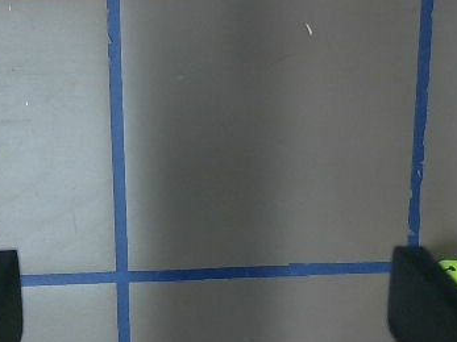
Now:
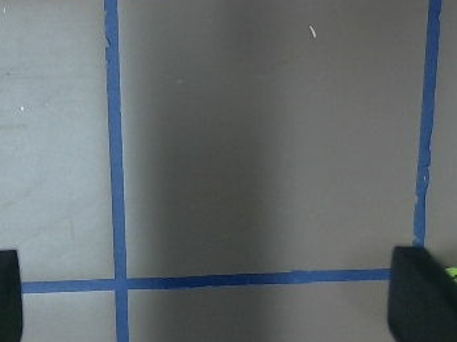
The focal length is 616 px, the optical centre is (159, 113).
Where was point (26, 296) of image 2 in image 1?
[29, 290]
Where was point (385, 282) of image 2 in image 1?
[381, 276]
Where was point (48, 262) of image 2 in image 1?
[51, 255]
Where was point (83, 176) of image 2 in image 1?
[86, 170]
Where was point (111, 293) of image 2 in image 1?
[112, 286]
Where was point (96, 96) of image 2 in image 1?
[99, 92]
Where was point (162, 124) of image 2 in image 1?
[163, 119]
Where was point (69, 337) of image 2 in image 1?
[71, 329]
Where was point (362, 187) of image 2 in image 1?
[358, 181]
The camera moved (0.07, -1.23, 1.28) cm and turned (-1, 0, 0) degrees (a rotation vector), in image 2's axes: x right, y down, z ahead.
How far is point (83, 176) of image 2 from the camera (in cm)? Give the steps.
Same point in image 1: (86, 170)
Lens distortion: small
Corrected for the turn = (86, 170) rotated by (1, 0, 0) degrees = (86, 159)
Parallax in y = 159 − 176 = -17 px
Pixels from centre = 159 − 113 = 46 px
Depth = (focal length × move down − pixels from centre × move ahead) ÷ parallax = (616 × (-1.23) − 46 × 1.28) ÷ (-17) = (-757.68 − 58.88) ÷ (-17) = -816.56 ÷ (-17) = 48.0 cm
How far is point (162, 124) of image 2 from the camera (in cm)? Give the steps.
Same point in image 1: (163, 119)
Lens distortion: small
Corrected for the turn = (163, 119) rotated by (1, 0, 0) degrees = (163, 108)
Parallax in y = 108 − 124 = -16 px
Pixels from centre = 108 − 113 = -5 px
Depth = (focal length × move down − pixels from centre × move ahead) ÷ parallax = (616 × (-1.23) − (-5) × 1.28) ÷ (-16) = (-757.68 − (-6.4)) ÷ (-16) = -751.28 ÷ (-16) = 47.0 cm
